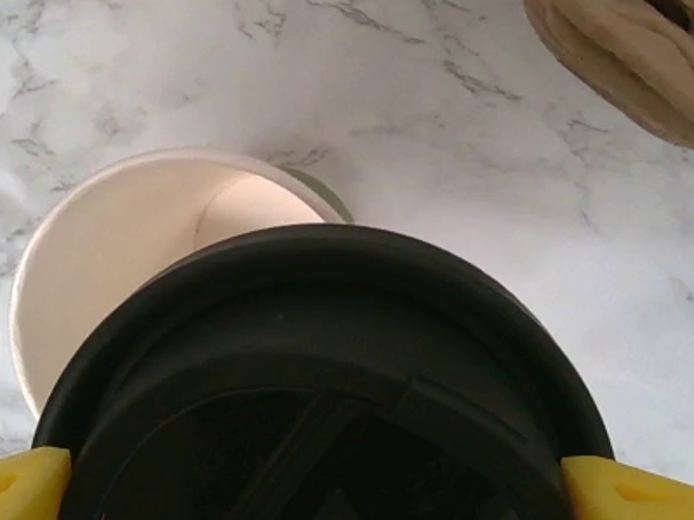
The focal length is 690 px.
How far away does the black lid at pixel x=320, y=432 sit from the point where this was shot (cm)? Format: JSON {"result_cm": 8.2}
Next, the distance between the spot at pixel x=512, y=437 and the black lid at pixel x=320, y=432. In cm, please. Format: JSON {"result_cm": 2.2}
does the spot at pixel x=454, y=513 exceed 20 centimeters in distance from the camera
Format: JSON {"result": false}
